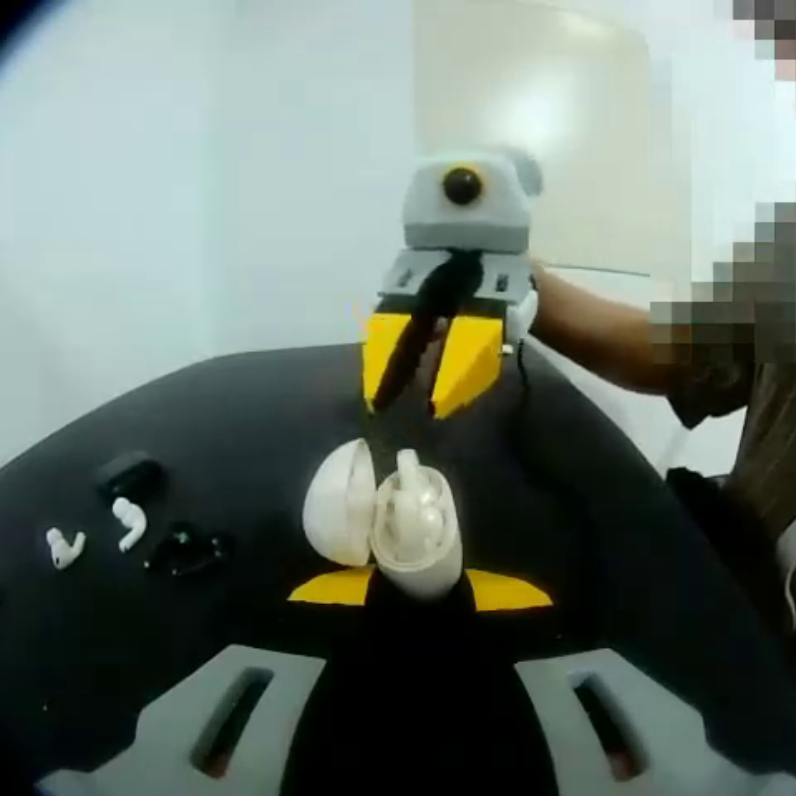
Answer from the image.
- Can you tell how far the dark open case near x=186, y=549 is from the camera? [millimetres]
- 131 mm.
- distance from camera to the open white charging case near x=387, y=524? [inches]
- 3.8 in.
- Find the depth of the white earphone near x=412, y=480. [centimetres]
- 10.0 cm.
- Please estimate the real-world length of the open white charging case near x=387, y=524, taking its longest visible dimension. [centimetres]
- 4.9 cm.
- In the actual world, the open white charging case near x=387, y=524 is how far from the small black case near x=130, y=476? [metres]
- 0.214 m.
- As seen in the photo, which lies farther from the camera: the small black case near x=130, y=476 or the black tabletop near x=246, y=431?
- The black tabletop.
